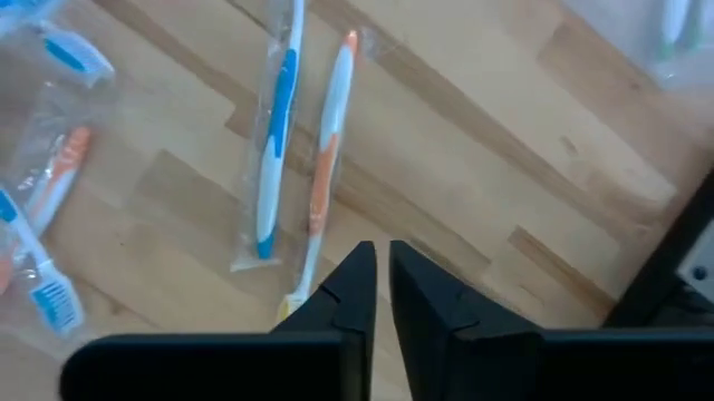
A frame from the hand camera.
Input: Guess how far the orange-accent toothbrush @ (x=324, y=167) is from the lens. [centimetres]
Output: ~21.5 cm
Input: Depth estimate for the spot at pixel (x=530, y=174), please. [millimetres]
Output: ~232 mm
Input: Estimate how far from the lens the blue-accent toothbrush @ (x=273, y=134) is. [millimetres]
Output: ~202 mm
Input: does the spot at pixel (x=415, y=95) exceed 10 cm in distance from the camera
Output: yes
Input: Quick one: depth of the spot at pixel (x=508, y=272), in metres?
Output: ~0.235 m
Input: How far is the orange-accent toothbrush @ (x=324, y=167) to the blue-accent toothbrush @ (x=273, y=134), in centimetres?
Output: ~3.5 cm
